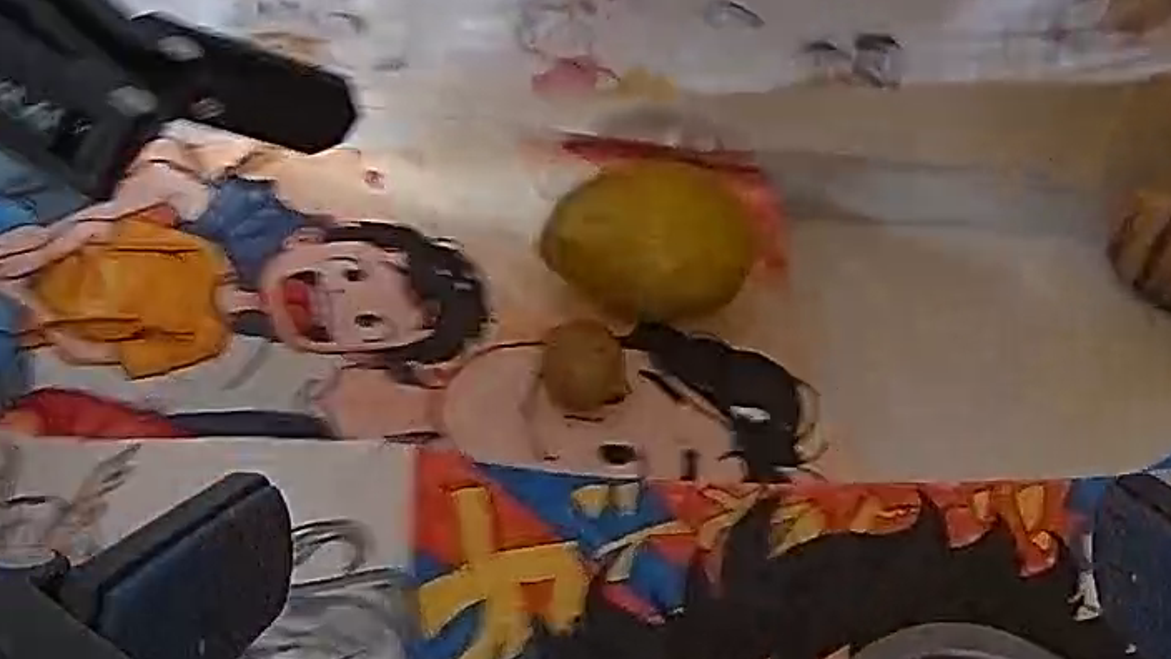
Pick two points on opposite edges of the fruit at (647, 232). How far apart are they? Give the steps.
True size ≈ 6.2 cm
Edges: (582, 185), (734, 296)
Apparent size = √((734 - 582)² + (296 - 185)²) = 188 px
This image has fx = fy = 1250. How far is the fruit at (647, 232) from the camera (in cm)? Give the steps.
Distance = focal length × true size / apparent size = 1250 × 6.2 / 188 = 41.2 cm
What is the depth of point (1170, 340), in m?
0.47
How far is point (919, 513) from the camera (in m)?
0.37
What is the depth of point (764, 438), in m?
0.39
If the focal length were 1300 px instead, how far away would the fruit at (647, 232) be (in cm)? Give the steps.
Distance = focal length × true size / apparent size = 1300 × 6.2 / 188 = 42.9 cm
